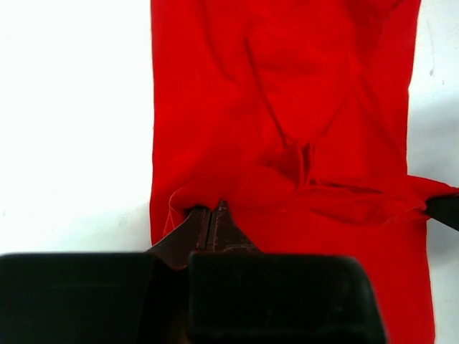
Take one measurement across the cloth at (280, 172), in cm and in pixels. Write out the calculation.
True span ~ 22.1 cm
Opposite edges: (153, 172), (407, 172)
Span in the image = 407 - 153 = 254 px
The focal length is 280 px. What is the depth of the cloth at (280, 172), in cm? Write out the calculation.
Depth = focal length * true span / span in the image = 280 * 22.1 / 254 = 24.4 cm
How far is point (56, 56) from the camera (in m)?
0.21
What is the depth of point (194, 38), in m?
0.22
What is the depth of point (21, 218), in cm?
20.5
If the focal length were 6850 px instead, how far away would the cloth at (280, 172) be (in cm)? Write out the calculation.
Depth = focal length * true span / span in the image = 6850 * 22.1 / 254 = 596.0 cm
